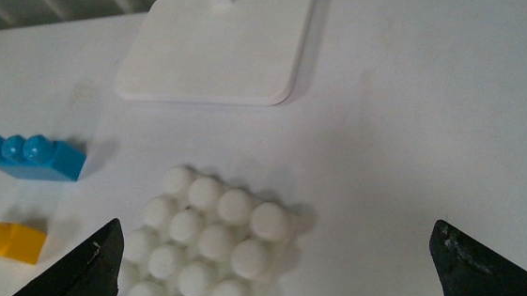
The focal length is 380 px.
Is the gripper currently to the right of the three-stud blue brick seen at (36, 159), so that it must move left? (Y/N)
Y
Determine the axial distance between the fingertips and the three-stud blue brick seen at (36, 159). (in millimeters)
Something like 256 millimeters.
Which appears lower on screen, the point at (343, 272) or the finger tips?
The point at (343, 272) is lower in the image.
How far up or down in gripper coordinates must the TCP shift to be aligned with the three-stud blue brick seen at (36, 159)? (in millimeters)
Go 139 millimeters down.
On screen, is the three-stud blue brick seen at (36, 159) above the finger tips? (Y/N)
Y.
